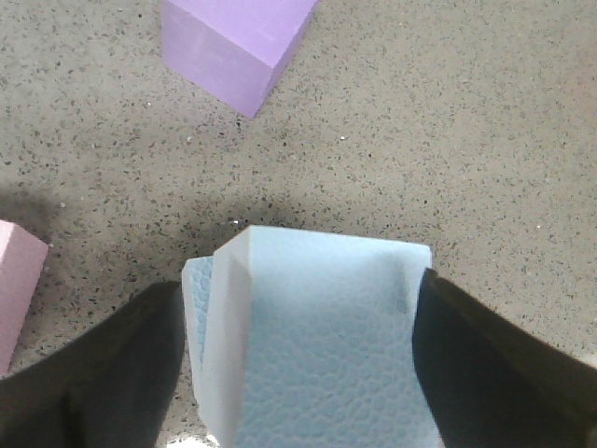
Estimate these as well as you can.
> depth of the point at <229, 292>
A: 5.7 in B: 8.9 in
A: 5.7 in
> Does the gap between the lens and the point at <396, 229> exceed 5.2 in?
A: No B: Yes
B: Yes
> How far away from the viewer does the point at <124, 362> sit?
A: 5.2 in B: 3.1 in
B: 3.1 in
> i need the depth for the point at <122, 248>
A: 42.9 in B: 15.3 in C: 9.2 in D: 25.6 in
C: 9.2 in
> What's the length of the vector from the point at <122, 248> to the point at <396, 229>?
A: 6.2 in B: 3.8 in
A: 6.2 in
